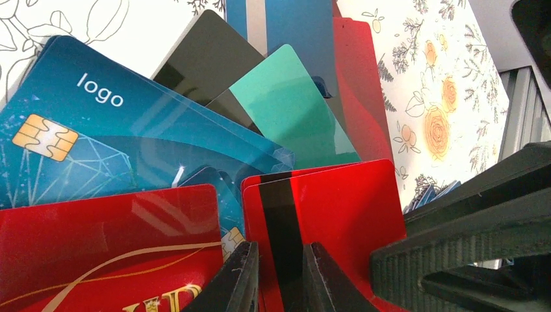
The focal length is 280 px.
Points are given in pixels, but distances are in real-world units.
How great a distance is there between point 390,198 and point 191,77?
0.258 ft

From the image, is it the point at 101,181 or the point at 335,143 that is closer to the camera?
the point at 101,181

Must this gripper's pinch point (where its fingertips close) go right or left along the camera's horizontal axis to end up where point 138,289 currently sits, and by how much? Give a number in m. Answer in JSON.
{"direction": "left", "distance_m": 0.040}

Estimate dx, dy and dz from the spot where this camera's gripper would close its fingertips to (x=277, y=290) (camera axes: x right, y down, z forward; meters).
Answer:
(-0.002, 0.013, 0.003)

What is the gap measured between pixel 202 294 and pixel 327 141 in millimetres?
84

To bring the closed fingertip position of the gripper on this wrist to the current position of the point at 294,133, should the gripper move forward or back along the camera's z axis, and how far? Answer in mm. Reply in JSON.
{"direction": "forward", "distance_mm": 20}

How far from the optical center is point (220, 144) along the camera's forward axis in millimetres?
96

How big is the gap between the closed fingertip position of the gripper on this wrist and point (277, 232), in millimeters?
8

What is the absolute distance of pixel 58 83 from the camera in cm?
7.2

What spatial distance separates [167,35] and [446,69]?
0.210 meters

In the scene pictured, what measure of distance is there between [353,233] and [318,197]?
0.68 inches

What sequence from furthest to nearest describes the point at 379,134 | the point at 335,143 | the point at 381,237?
the point at 379,134, the point at 335,143, the point at 381,237

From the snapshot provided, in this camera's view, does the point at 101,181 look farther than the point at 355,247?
No

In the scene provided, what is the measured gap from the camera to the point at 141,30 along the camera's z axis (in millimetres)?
86

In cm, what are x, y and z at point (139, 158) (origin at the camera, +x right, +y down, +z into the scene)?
(-4.0, 0.1, 8.1)

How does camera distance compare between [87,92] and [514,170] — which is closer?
[87,92]

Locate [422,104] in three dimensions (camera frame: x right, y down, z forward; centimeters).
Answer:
(9.9, -3.4, 18.9)

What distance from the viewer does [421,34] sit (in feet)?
0.638

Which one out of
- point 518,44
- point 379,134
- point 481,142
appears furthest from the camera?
point 518,44

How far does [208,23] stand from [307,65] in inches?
1.78

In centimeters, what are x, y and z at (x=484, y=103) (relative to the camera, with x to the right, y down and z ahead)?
(19.4, -4.9, 26.0)

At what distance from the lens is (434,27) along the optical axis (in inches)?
8.14

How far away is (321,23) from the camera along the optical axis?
129 mm

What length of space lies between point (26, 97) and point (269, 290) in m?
0.090

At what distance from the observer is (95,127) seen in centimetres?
7.6

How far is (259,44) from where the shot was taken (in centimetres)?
11.0

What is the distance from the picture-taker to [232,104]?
100mm
